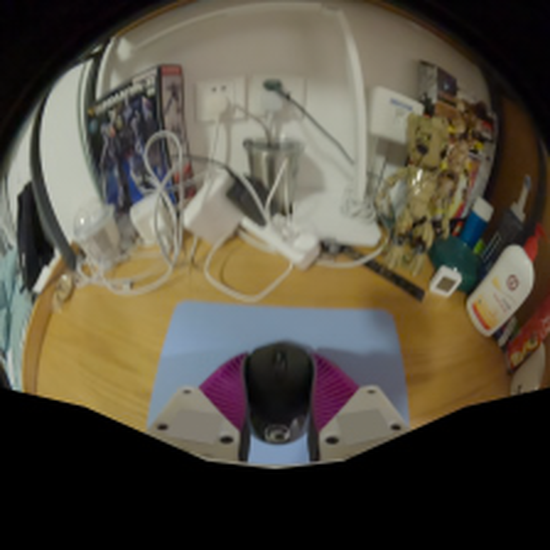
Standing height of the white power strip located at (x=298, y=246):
4.2 cm.
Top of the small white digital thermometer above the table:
4.2 cm.
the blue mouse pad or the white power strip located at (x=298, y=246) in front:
The blue mouse pad.
